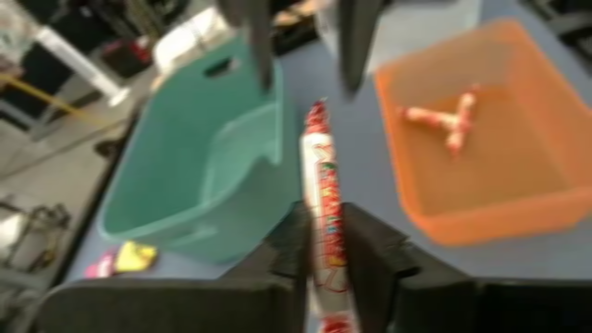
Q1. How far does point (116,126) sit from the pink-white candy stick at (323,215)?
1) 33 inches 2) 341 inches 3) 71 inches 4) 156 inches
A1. 4

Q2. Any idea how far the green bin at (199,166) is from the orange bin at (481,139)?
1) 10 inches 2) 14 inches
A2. 2

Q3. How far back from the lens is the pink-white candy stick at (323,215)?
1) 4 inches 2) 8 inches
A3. 1

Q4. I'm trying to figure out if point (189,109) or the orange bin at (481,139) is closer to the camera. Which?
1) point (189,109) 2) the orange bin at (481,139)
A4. 2

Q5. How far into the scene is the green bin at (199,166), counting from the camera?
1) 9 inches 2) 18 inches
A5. 2

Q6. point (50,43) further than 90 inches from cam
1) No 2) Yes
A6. 2

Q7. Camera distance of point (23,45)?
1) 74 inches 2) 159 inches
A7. 2

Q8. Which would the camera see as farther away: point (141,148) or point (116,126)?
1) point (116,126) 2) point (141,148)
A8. 1

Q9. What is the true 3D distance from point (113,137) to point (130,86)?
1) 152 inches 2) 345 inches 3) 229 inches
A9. 1

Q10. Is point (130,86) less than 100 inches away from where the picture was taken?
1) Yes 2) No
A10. 2

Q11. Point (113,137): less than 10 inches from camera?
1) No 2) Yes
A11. 1

